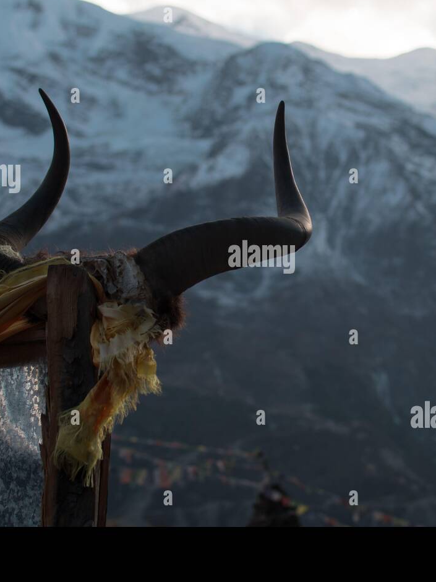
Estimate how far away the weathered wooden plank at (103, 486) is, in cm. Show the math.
Endpoints: (105, 438), (100, 527)
Actual size ≈ 38.0 cm
Apparent size = sqrt((105 - 100)^2 + (527 - 438)^2) = 89 px
Focal length ≈ 980 px
Depth = focal length * actual size / apparent size = 980 * 38.0 / 89 = 418.4 cm
